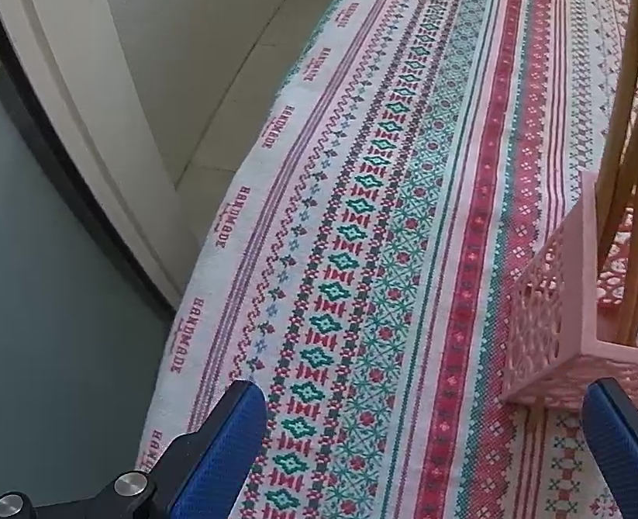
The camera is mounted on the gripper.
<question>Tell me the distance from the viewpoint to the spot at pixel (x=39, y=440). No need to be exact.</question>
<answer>Around 28 centimeters.</answer>
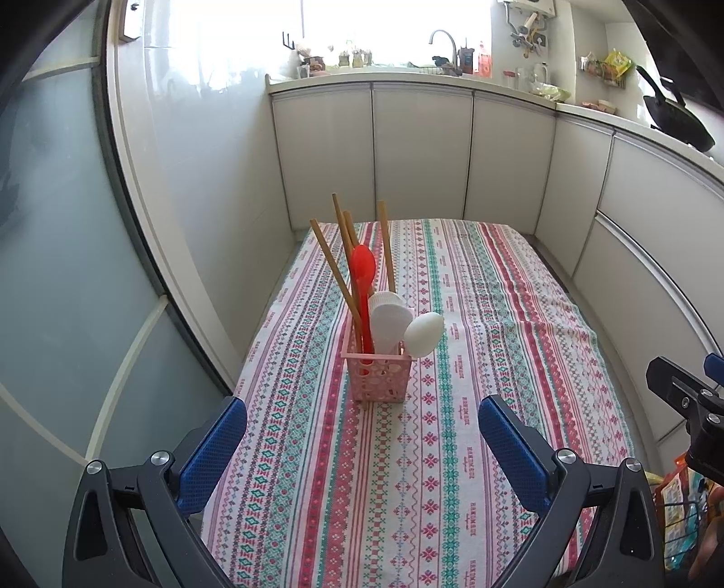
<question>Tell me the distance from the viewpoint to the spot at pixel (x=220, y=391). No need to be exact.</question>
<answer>Around 50 centimeters.</answer>
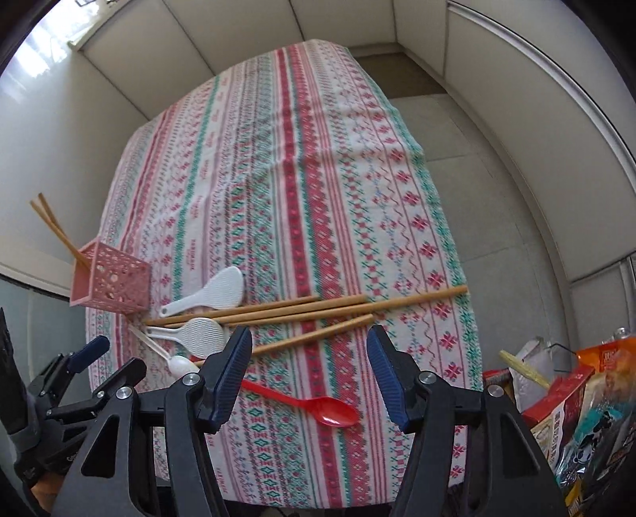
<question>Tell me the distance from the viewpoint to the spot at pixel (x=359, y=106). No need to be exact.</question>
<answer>Around 28 centimeters.</answer>
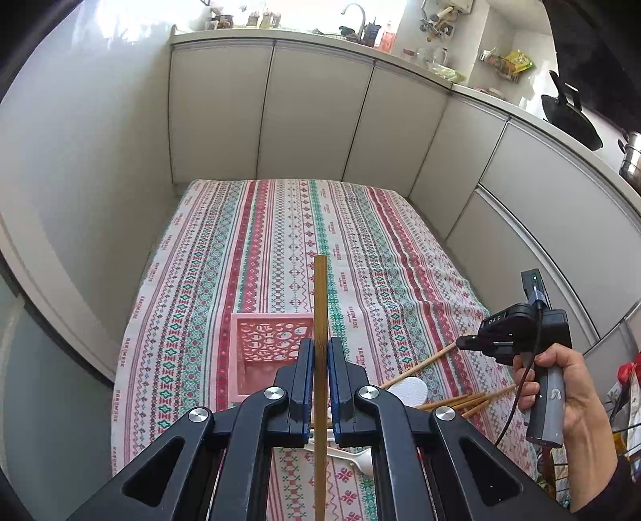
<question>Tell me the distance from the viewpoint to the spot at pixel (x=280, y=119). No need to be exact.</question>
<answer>Around 84 centimeters.</answer>
